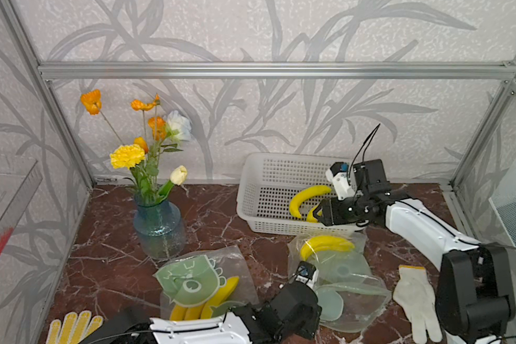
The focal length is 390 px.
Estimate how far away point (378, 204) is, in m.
0.748
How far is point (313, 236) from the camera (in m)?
1.023
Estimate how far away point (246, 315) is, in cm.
64.9
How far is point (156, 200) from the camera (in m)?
0.938
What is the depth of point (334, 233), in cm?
104.6
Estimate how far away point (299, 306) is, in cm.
66.0
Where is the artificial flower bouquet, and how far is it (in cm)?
(149, 190), 95.6 cm
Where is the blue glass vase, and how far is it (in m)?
(159, 227), 0.971 m
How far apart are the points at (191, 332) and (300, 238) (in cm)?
54.6
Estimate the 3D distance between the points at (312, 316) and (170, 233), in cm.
42.2
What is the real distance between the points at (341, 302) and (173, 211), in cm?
47.9
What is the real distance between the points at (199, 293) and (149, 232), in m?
0.202
